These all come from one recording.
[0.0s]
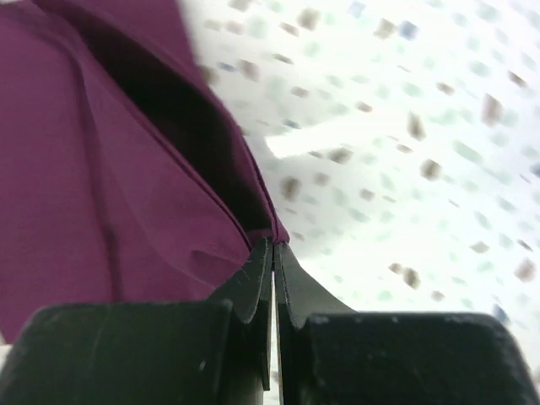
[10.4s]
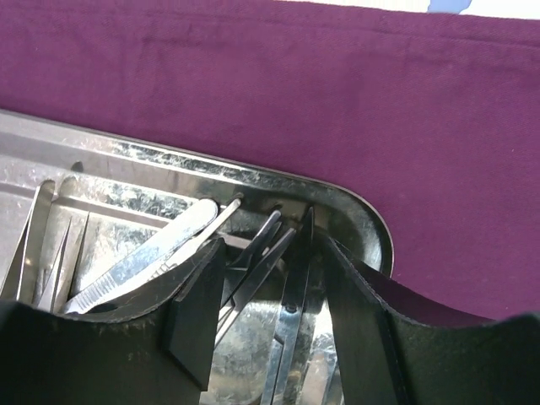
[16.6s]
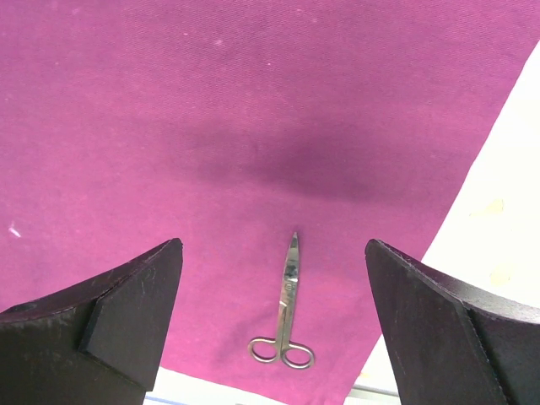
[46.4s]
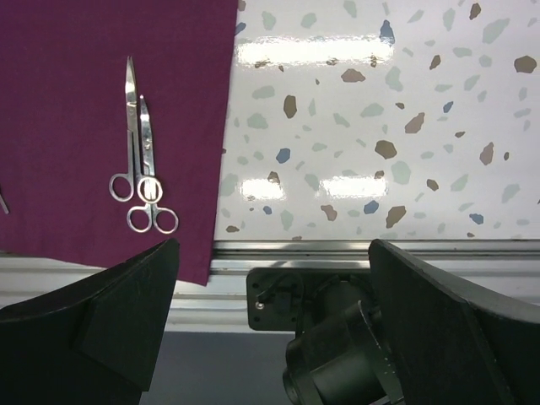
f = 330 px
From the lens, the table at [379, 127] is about 307mm away.
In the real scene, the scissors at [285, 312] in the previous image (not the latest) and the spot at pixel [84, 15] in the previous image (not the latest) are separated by 213mm, point to point.
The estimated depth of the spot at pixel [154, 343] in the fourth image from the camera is 119mm.
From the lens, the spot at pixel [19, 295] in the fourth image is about 376mm away.
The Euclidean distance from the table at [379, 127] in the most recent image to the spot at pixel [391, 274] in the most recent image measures 217mm.
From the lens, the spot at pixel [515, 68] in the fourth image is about 287mm away.
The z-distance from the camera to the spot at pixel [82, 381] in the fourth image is 76mm.
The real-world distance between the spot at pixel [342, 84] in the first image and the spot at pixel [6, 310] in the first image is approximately 412mm.
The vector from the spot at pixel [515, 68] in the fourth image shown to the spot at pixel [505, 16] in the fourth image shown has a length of 43mm.
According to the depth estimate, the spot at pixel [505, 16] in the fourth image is 277mm from the camera.
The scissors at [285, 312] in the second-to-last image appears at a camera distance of 239mm.
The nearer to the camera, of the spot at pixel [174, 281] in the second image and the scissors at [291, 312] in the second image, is the spot at pixel [174, 281] in the second image.
